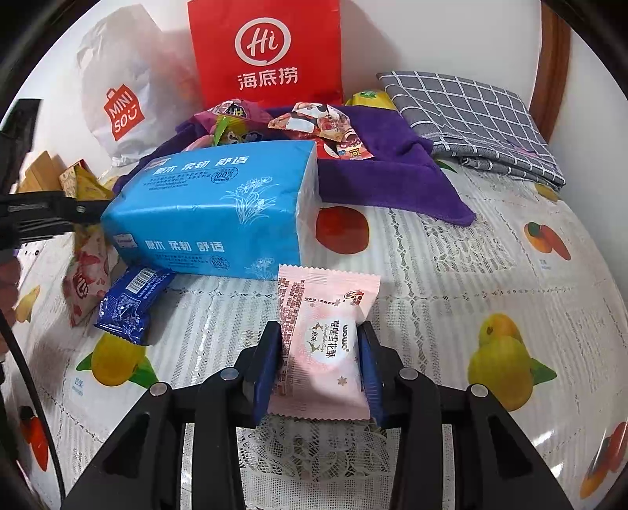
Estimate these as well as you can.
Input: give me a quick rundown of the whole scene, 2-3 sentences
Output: A table with a fruit and newsprint patterned cover holds a blue soft pack, a folded checked cloth, a purple cloth and a number of small colourful snack packets. A red bag and a white bag stand at the back against a pale wall. Black gripper jaws reach in from the bottom around a pale pink packet, and part of another black device shows at the left edge.
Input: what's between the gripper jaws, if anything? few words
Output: A small pale pink packet
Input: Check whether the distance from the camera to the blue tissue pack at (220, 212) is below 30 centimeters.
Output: yes
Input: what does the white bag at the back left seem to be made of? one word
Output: Plastic
